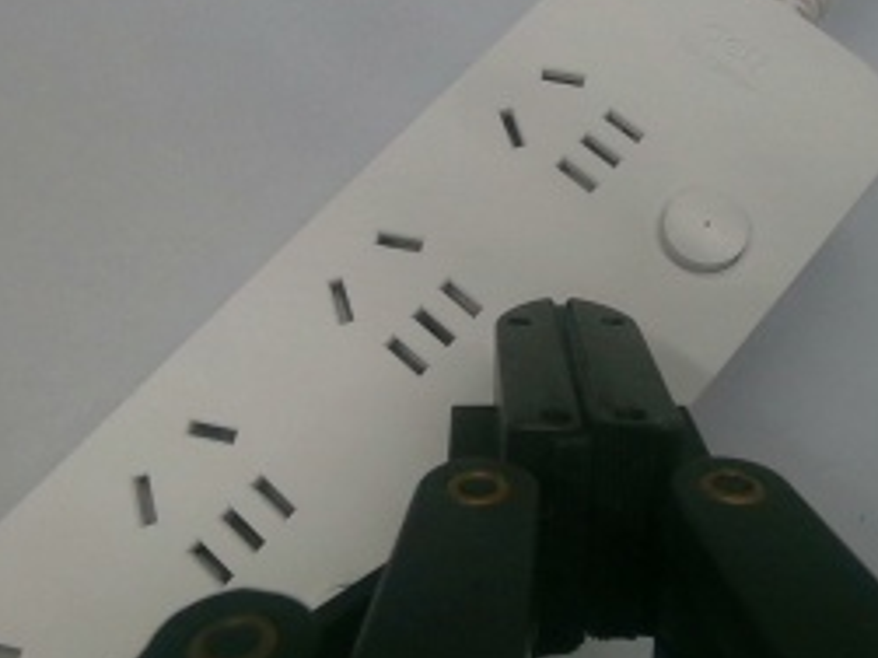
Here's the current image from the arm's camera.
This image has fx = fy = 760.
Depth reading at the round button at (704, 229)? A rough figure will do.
The depth is 0.12 metres.
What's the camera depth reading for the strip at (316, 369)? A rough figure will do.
Maybe 0.12 metres.
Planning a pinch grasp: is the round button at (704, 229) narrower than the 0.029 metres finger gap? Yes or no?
yes
